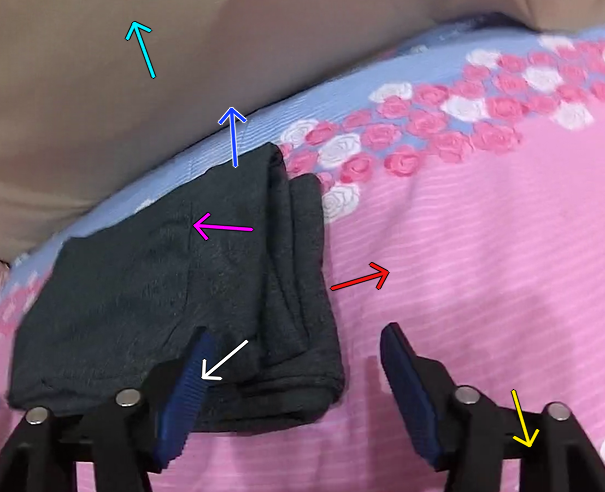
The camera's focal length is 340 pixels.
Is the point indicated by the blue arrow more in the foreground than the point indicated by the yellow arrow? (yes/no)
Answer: no
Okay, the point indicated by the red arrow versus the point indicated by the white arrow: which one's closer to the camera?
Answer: point indicated by the white arrow
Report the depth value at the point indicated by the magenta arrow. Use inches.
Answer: 7.6
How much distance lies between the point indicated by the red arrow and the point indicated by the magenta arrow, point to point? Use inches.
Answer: 4.4
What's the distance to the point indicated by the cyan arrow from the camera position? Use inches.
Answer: 8.5
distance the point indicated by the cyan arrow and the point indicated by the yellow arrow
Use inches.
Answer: 13.8
